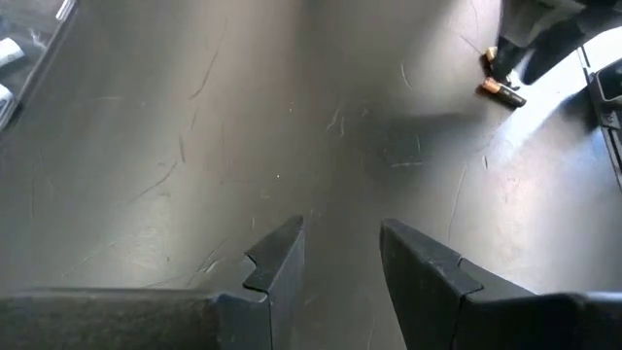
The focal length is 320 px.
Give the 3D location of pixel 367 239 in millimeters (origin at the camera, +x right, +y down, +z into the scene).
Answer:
(37, 42, 213)

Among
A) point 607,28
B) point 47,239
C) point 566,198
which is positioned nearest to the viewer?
point 47,239

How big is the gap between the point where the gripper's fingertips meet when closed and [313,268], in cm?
9.5

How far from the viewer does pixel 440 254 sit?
0.076 metres

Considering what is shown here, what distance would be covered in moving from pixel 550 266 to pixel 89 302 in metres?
0.306

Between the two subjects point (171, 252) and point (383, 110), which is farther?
point (383, 110)

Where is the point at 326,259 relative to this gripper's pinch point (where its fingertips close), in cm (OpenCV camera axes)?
(-0.2, 3.3, 9.1)

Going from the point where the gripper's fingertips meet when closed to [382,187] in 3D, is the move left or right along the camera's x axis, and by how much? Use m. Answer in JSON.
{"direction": "right", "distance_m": 0.040}

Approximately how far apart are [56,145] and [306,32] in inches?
7.69

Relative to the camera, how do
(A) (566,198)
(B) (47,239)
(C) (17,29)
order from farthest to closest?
(A) (566,198) > (C) (17,29) > (B) (47,239)

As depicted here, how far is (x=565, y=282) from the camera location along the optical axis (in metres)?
0.246

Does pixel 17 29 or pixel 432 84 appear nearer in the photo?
pixel 17 29

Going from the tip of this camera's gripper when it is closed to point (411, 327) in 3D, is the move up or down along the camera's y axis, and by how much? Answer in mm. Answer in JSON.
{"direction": "down", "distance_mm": 19}

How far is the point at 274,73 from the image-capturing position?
0.241 meters

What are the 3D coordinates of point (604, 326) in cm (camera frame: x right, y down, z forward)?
(3.2, 1.7, 3.5)

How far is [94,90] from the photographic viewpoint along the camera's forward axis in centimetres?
19.8

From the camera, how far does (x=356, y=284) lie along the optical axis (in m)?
0.200

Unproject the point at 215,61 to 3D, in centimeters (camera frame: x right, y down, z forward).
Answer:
(-7.2, -8.5, 23.0)

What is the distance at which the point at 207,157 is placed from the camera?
0.203 meters

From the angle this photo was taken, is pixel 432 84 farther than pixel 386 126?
Yes

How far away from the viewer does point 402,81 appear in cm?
27.5

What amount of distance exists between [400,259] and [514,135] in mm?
269

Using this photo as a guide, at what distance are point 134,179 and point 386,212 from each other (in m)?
0.165

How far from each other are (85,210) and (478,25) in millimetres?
391

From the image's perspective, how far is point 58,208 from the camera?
170 mm

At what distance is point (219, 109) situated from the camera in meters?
0.217

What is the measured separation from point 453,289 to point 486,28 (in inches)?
14.52
